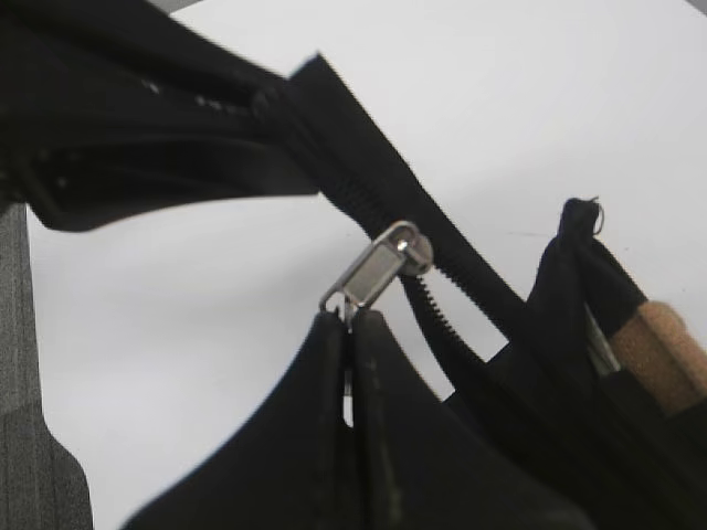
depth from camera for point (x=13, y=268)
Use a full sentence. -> The depth of point (x=13, y=268) is 155.1 centimetres.
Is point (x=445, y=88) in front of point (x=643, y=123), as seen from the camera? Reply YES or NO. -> NO
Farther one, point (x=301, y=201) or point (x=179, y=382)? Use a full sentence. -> Of point (x=301, y=201) and point (x=179, y=382), the one with the larger depth is point (x=301, y=201).
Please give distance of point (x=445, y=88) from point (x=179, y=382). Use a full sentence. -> A string stretched from point (x=445, y=88) to point (x=179, y=382) would measure 29.3 centimetres.
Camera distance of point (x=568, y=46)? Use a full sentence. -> The camera is separated from point (x=568, y=46) by 42.5 centimetres.
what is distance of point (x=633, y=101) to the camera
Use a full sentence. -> Point (x=633, y=101) has a depth from the camera of 38.6 centimetres.
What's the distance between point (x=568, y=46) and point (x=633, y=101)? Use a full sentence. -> A straight line from point (x=568, y=46) to point (x=633, y=101) would be 7.2 centimetres long.
